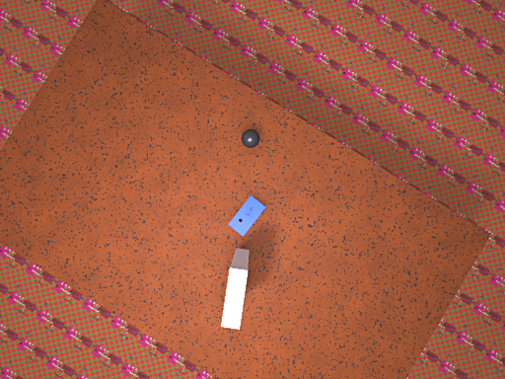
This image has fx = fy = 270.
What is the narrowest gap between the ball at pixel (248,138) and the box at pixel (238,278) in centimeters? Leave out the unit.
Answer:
23.6
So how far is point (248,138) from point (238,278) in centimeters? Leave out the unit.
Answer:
30.2
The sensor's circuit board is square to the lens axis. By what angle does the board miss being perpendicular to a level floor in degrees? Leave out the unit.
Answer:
89
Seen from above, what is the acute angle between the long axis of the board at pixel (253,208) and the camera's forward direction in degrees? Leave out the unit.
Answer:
39
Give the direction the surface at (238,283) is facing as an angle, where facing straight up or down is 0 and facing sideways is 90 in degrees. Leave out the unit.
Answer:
0
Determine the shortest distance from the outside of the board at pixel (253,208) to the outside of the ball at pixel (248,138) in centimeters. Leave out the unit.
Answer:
10.9
